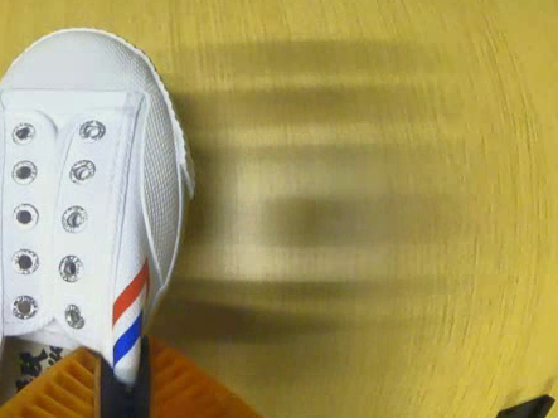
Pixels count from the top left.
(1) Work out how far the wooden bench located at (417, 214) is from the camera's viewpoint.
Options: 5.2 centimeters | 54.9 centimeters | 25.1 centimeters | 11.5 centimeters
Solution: 25.1 centimeters
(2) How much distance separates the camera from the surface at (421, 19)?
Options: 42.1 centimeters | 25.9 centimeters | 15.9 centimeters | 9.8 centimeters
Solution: 25.9 centimeters
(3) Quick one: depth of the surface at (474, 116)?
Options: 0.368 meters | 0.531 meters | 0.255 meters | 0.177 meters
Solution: 0.255 meters
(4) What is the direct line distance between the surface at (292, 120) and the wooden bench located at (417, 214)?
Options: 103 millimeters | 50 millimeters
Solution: 103 millimeters
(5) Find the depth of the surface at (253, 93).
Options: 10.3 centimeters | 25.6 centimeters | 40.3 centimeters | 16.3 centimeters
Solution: 25.6 centimeters
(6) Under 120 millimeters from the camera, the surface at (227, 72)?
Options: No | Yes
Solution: No
